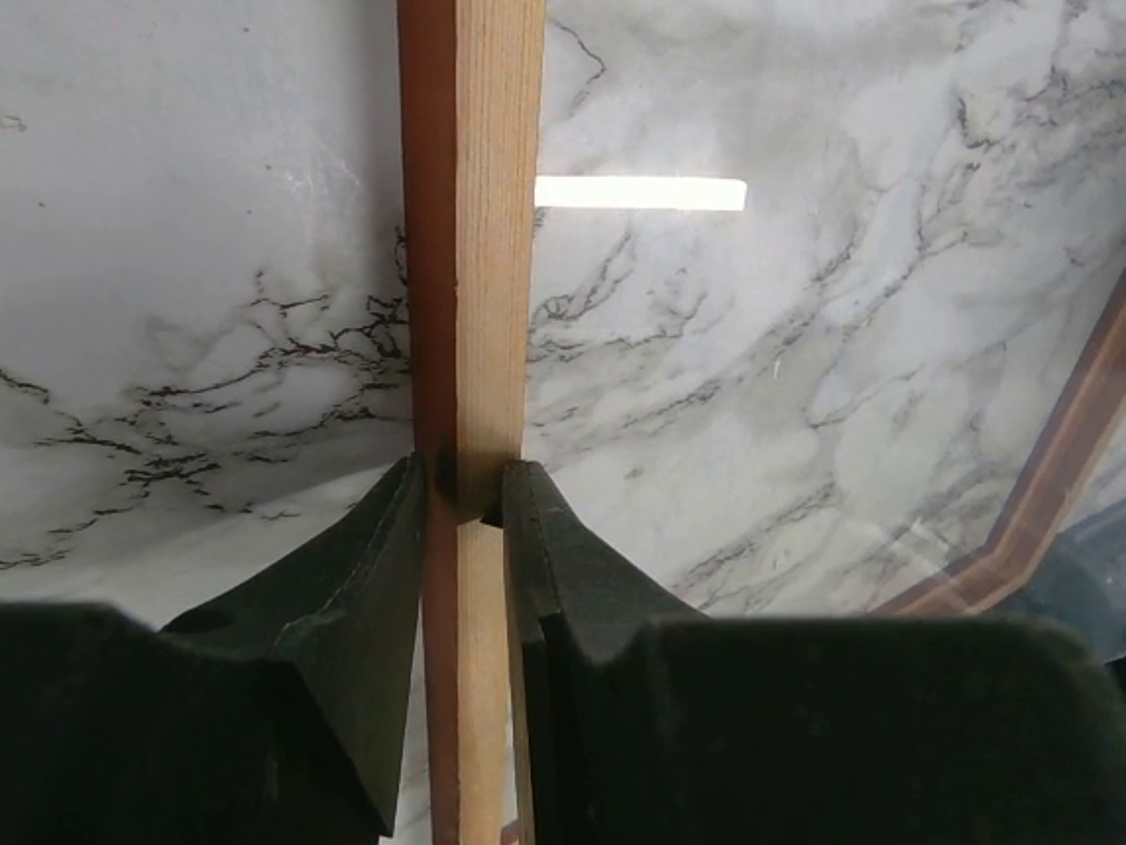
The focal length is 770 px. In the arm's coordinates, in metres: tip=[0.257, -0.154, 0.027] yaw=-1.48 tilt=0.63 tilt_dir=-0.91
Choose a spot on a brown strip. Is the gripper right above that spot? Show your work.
Brown strip: at (1079, 427)
Where the gripper would land: (469, 479)
Error right in the picture ≈ 0.338 m
Error up in the picture ≈ -0.118 m (measured parallel to the ground, though from here the point appears above the landing spot)
Picture right, in the arm's axes = (cos(yaw), sin(yaw)) = (cos(-1.48), sin(-1.48)) = (0.091, -0.996)
Picture up, in the arm's axes = (-sin(yaw), cos(yaw)) = (0.996, 0.091)
Move = error right * picture right + error up * picture up = 0.338 * (0.091, -0.996) + (-0.118) * (0.996, 0.091) = (-0.087, -0.347) m
New position = tip + move = (0.257, -0.154) + (-0.087, -0.347) = (0.170, -0.501) m
Distance to move = sqrt((-0.087)^2 + (-0.347)^2) = 0.358 m
Lined up (within 0.02 m)? 0.358 >= 0.02, so no
